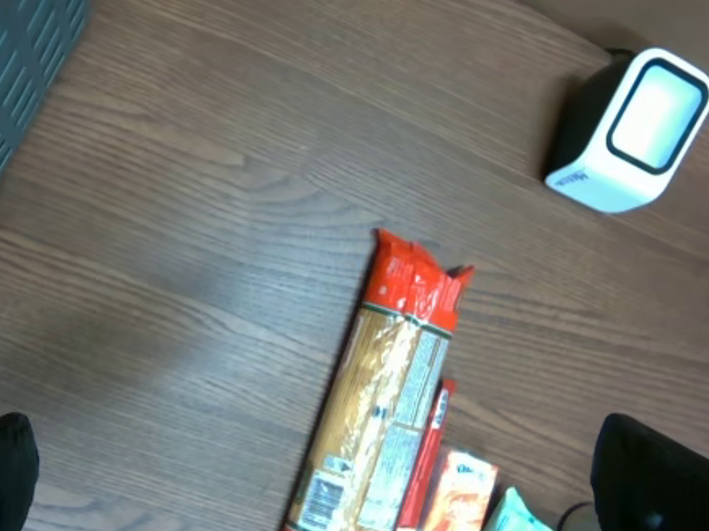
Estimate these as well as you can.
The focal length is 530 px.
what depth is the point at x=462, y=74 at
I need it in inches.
About 19.6 in.
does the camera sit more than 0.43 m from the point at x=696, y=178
Yep.
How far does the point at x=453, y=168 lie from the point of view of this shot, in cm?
About 49.0 cm.
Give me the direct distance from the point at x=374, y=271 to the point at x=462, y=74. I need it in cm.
About 20.8 cm.
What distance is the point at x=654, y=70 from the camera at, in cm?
About 46.0 cm.
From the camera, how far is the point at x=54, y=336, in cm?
About 36.9 cm.
